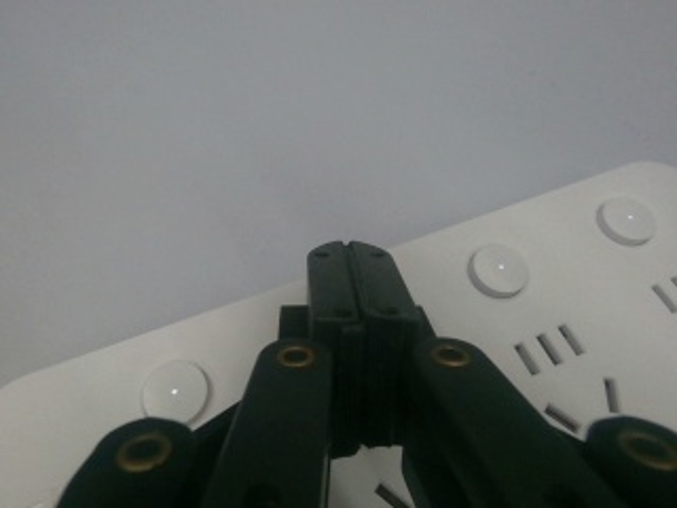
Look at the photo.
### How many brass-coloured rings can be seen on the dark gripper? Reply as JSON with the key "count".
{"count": 4}

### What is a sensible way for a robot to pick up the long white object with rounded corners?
Grip it firmly by its edges

### How far away from the viewer does the surface at 269,149 sit (centimeters)?
17.8 cm

### I want the one farther from the camera, the surface at 265,242 or the power strip at 589,305.
the surface at 265,242

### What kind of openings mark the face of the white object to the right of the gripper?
It has groups of narrow, dark slots set at different angles.

